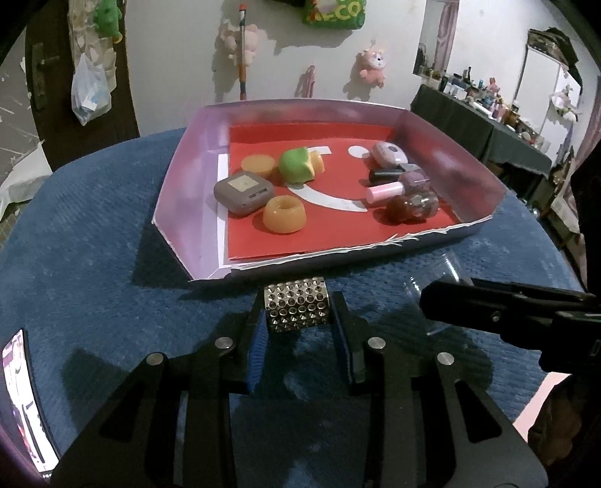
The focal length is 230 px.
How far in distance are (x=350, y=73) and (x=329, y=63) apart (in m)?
0.14

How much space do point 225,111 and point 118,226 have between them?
0.19 m

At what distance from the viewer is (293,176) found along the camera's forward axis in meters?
0.23

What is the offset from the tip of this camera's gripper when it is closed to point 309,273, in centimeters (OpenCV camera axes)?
(0.8, -1.0, 4.3)

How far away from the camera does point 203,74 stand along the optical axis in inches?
38.03

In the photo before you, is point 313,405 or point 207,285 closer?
point 313,405

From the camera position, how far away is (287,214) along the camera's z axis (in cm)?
18.5

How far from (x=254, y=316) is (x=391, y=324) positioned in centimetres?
10.6

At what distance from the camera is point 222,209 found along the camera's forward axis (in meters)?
0.21

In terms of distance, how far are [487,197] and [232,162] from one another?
315 mm

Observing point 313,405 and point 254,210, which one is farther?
point 254,210

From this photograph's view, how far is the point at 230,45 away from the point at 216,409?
4.340ft

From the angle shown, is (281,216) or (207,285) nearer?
(207,285)

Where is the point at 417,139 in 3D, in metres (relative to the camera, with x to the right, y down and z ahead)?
(0.185, -0.156, 0.300)

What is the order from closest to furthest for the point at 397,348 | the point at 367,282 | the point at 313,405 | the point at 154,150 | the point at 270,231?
the point at 397,348, the point at 313,405, the point at 367,282, the point at 270,231, the point at 154,150

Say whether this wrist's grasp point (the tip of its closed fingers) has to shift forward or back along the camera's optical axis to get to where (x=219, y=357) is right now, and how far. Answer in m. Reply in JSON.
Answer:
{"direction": "back", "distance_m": 0.062}

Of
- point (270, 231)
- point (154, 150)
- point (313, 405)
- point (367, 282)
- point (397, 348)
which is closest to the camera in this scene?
point (397, 348)

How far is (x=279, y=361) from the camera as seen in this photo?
129 mm

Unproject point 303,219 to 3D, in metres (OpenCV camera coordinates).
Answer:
(0.004, -0.017, 0.194)

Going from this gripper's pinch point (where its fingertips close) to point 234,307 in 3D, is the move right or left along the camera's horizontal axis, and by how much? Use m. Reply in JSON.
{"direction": "left", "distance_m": 0.044}

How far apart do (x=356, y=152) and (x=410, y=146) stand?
10.0 centimetres

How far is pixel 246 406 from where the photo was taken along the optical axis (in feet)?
0.35

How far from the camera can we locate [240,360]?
0.07 m

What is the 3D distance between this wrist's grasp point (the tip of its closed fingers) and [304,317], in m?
0.03

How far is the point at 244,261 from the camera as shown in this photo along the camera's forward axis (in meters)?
0.17

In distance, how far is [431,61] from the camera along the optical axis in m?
1.03

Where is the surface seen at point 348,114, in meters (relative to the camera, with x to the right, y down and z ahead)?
(0.074, -0.185, 0.302)
